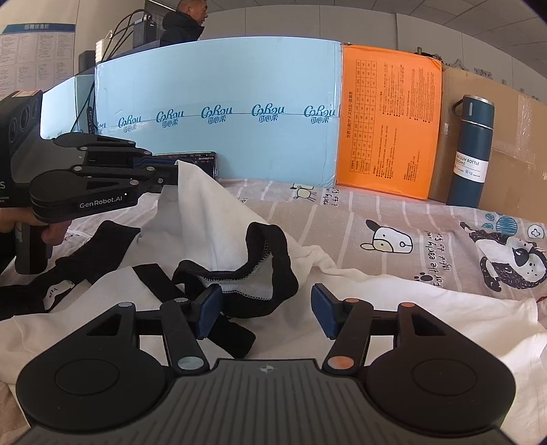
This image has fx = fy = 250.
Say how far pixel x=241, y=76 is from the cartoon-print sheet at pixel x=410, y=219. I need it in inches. 14.3 inches
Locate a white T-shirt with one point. x=211, y=219
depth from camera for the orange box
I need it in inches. 16.5 inches
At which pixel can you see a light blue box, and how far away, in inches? x=218, y=112, 16.0 inches
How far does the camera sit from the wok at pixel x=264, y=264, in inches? I can't find the wok in this picture.
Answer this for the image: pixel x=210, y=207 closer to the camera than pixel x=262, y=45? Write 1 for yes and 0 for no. 1
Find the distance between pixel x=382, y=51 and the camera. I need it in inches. 14.1 inches
